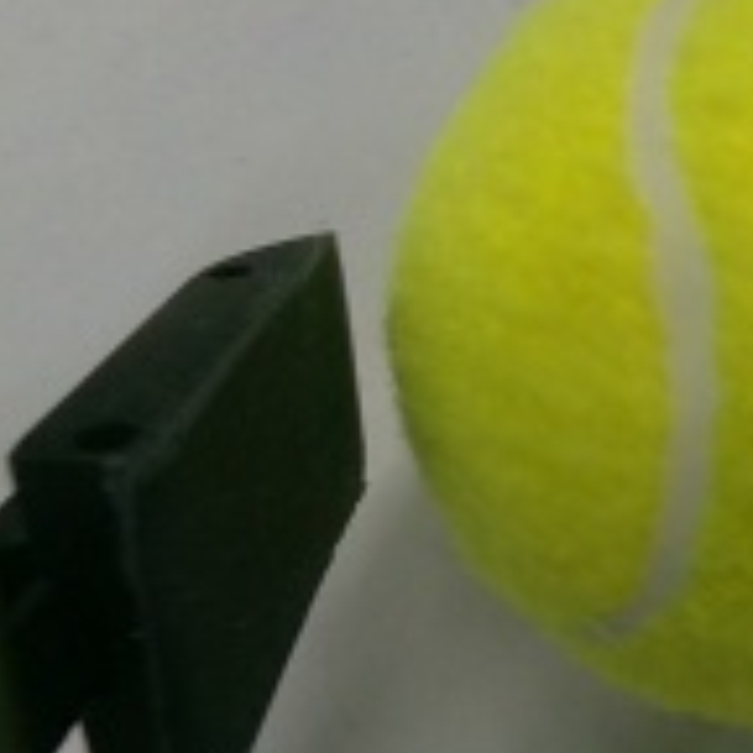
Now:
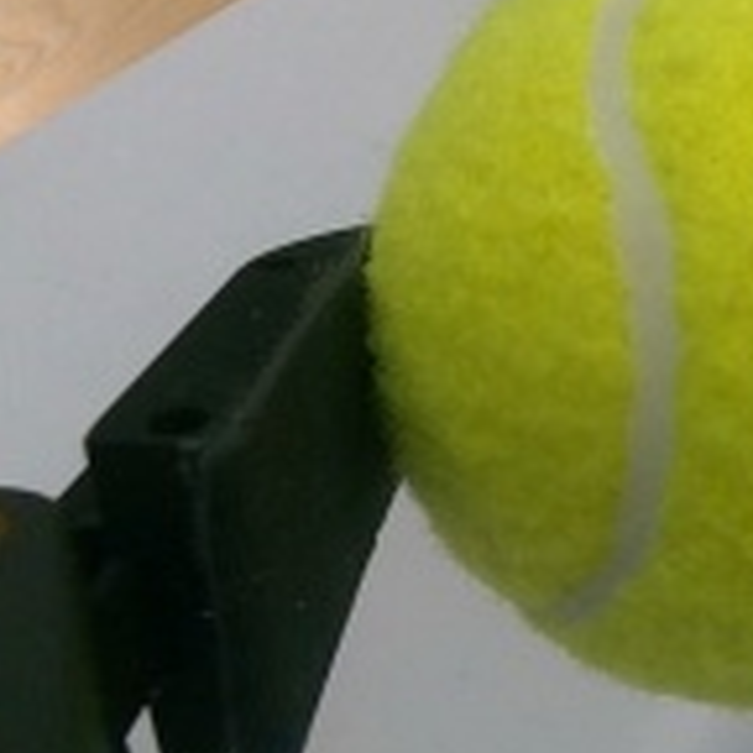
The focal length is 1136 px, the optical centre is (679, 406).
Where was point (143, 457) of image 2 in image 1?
on the gripper
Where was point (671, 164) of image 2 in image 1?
moved
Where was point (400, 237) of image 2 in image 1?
moved
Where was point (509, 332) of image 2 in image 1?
moved
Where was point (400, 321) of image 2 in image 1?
moved
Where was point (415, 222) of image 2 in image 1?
moved
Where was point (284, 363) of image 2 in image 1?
on the gripper
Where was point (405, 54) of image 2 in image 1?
out of view
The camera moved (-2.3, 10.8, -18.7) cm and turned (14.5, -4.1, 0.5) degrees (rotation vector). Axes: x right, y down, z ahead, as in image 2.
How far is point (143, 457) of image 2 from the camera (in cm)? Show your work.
Same point in image 1: it moves with the camera, so can't triangulate
Depth by eye ≈ 7.3 cm
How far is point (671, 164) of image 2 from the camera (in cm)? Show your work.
Same point in image 1: it moved, so can't triangulate
Depth by eye ≈ 8.1 cm
